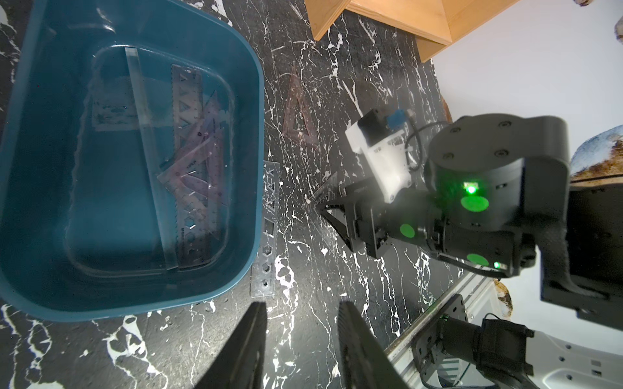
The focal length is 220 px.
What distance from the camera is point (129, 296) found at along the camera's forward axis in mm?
166

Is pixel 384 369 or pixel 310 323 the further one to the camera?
pixel 310 323

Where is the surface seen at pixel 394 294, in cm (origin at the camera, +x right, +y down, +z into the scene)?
(16.2, 17.5, 39.0)

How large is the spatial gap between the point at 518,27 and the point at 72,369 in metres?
0.887

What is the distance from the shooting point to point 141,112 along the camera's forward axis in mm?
224

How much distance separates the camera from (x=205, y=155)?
0.249 m

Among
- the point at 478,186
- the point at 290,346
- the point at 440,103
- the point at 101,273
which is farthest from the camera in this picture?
the point at 440,103

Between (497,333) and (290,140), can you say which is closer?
(290,140)

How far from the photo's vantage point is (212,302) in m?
0.237

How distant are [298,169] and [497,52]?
592 mm

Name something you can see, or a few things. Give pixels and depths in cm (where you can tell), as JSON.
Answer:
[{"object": "clear stencil ruler", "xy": [266, 229]}, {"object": "storage box", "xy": [216, 283], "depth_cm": 19.2}, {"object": "reddish triangle ruler", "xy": [297, 111], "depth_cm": 33.1}]

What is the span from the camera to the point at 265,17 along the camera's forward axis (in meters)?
0.325

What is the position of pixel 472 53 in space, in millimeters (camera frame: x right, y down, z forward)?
(432, -327, 555)

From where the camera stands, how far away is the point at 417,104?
1.721 feet

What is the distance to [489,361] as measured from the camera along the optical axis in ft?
1.173

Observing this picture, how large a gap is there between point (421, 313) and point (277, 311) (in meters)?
0.313

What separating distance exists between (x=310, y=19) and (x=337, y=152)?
215 millimetres

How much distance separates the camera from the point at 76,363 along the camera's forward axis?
0.585 ft
